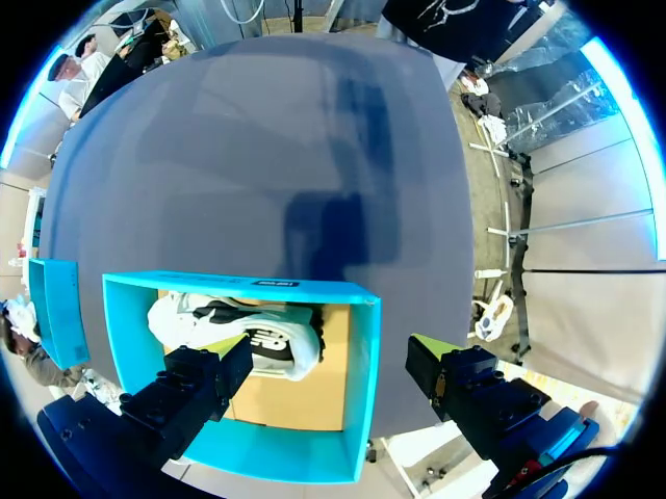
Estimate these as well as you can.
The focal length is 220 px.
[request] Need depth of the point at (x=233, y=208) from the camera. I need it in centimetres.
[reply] 33.6
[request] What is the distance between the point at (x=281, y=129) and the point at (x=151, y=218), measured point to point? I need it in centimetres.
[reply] 30.9
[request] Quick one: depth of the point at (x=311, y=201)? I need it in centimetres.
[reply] 34.3
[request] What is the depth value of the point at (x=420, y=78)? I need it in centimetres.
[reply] 37.1
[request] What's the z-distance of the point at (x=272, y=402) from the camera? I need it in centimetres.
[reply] 31.8
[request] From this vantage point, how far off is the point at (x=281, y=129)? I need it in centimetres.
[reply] 34.6
